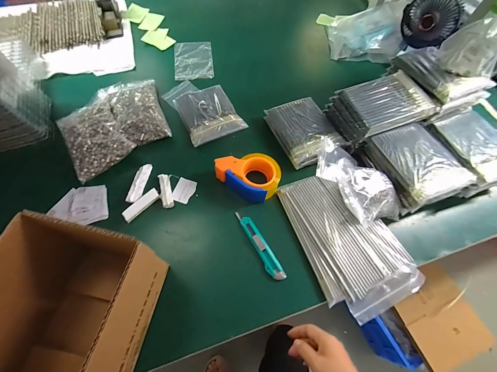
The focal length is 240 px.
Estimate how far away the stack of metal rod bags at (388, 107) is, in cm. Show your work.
Edge pixels: (331, 124), (422, 89)
Actual size parallel to the image plane ≈ 24.4 cm
Size in the image = √((422 − 331)² + (124 − 89)²) = 97 px
Depth = focal length × actual size / size in the image = 240 × 24.4 / 97 = 60.4 cm
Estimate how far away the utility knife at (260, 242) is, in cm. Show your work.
Edge pixels: (237, 212), (280, 280)
Actual size parallel to the image plane ≈ 17.0 cm
Size in the image = √((280 − 237)² + (280 − 212)²) = 80 px
Depth = focal length × actual size / size in the image = 240 × 17.0 / 80 = 51.0 cm
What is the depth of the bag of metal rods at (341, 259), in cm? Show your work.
Edge pixels: (302, 179), (384, 311)
Actual size parallel to the image plane ≈ 33.0 cm
Size in the image = √((384 − 302)² + (311 − 179)²) = 155 px
Depth = focal length × actual size / size in the image = 240 × 33.0 / 155 = 51.1 cm
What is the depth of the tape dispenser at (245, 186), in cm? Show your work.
Edge pixels: (215, 176), (281, 176)
Actual size parallel to the image plane ≈ 15.2 cm
Size in the image = 281 − 215 = 66 px
Depth = focal length × actual size / size in the image = 240 × 15.2 / 66 = 55.3 cm
